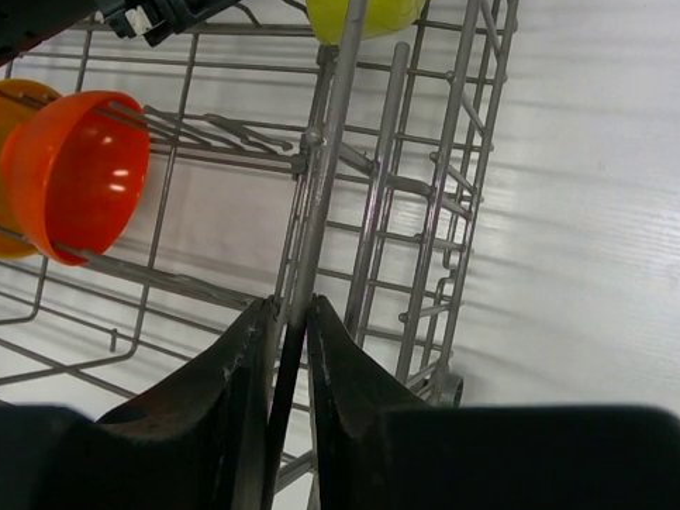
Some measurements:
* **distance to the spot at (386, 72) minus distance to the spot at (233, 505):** 287 mm
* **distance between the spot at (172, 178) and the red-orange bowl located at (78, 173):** 81 mm
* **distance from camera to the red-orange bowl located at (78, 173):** 355 mm
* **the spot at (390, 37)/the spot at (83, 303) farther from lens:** the spot at (83, 303)
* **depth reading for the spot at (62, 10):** 207 mm
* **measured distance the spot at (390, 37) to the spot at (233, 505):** 338 mm
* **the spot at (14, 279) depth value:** 483 mm
